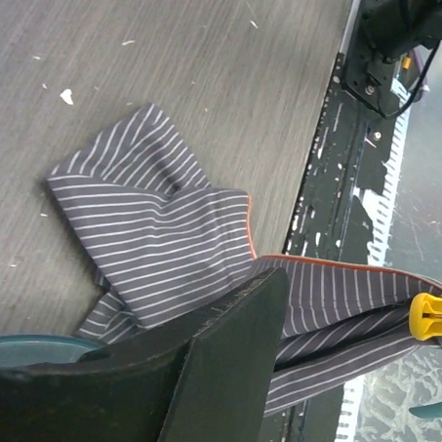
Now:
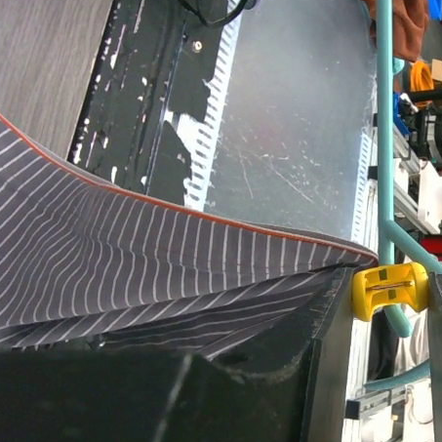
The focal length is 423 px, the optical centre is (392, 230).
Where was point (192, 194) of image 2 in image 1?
[374, 255]
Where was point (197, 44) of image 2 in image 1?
[377, 134]
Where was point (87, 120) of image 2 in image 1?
[302, 197]
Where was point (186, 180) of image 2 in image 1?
[369, 244]
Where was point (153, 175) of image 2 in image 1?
[345, 239]
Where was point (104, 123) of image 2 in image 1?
[312, 199]
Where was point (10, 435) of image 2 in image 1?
on the gripper
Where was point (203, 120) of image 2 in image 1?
[382, 193]
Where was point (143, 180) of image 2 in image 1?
[338, 243]
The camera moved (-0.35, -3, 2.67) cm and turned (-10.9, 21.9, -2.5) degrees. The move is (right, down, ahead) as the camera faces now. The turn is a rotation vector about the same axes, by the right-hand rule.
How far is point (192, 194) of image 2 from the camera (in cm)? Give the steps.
Same point in image 1: (374, 255)
Lens distortion: small
With the camera's turn undone = (374, 255) rotated by (10.9, -21.9, 2.5) degrees = (200, 167)
Disparity in y = 167 - 194 = -27 px
Pixels from centre = 167 - 230 = -63 px
Depth = (focal length × move down - pixels from centre × move ahead) / disparity = (423 × (-3) - (-63) × 2.67) / (-27) = (-1269 - (-168.21)) / (-27) = -1100.79 / (-27) = 40.8 cm
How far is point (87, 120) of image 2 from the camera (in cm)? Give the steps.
Same point in image 1: (302, 197)
Lens distortion: too large to triangulate
Estimated depth ≈ 31.7 cm
